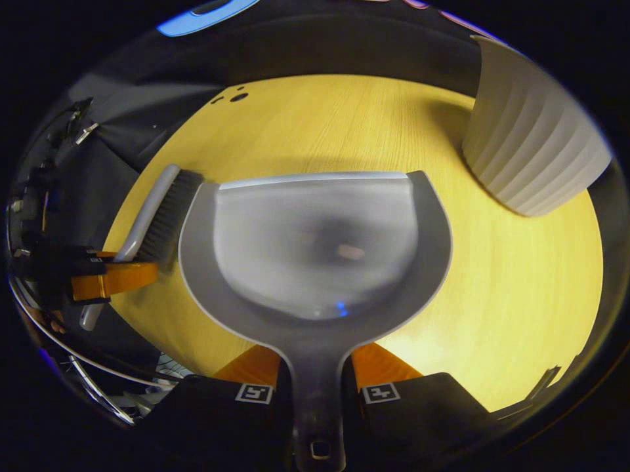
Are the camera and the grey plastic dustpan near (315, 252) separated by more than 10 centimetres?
Yes
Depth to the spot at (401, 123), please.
26.5 centimetres
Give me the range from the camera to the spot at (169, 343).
18.0 centimetres
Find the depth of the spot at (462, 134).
24.3 centimetres
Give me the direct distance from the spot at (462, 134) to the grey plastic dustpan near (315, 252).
32.9 centimetres
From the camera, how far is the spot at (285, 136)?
28.5 centimetres
